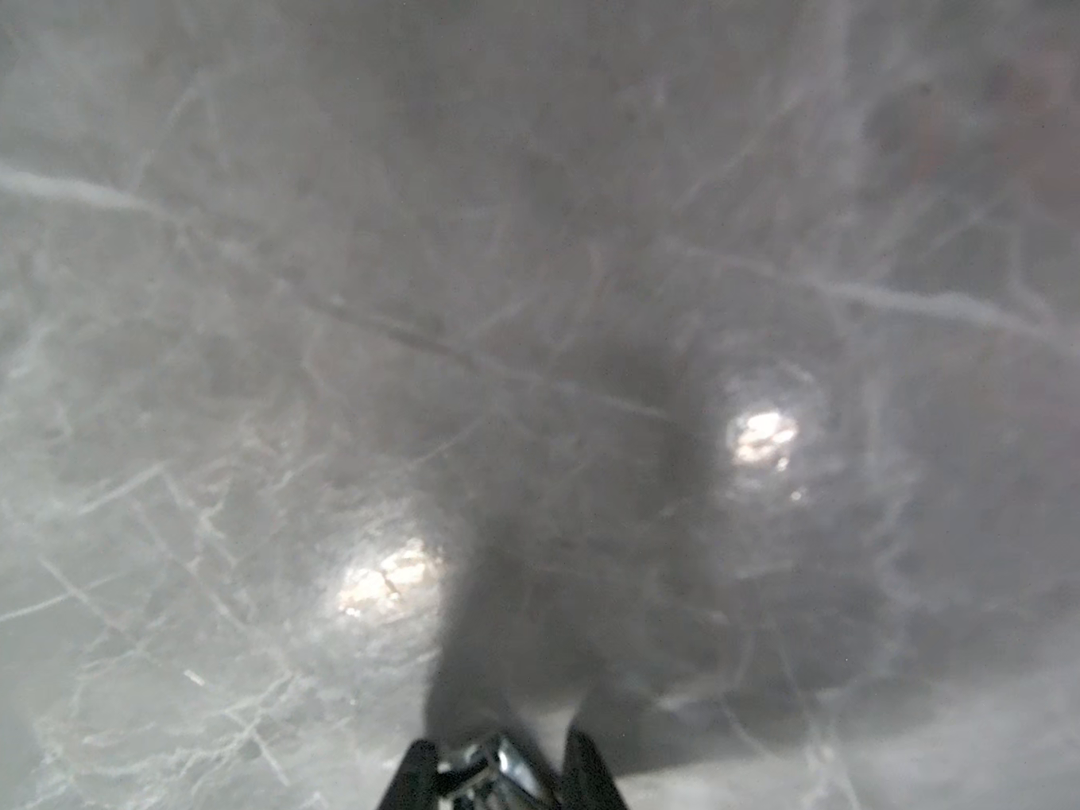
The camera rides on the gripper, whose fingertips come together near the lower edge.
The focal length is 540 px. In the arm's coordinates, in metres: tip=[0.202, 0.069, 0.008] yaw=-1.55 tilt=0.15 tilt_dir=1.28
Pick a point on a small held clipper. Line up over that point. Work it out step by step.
Small held clipper: at (494, 801)
Spot straight below the gripper: (477, 771)
Offset right in the image ≈ 0.003 m
Offset up in the image ≈ -0.004 m
Image right, in the arm's axes = (cos(yaw), sin(yaw)) = (cos(-1.55), sin(-1.55)) = (0.021, -1.000)
Image up, in the arm's axes = (-sin(yaw), cos(yaw)) = (1.000, 0.021)
Move = offset right × image right + offset up × image up = 0.003 × (0.021, -1.000) + (-0.004) × (1.000, 0.021) = (-0.004, -0.003) m
New position = tip + move = (0.202, 0.069) + (-0.004, -0.003) = (0.198, 0.066) m
Distance to move = √((-0.004)² + (-0.003)²) = 0.005 m
Lined up already (within 0.02 m)? 0.005 < 0.02, so yes
